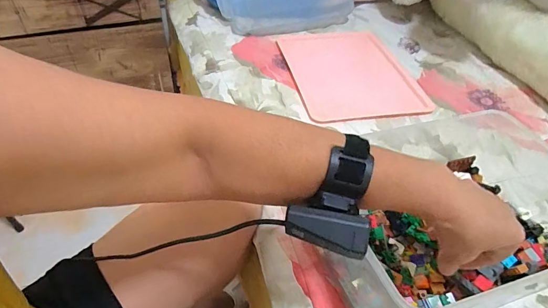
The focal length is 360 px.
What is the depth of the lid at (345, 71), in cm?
74.2
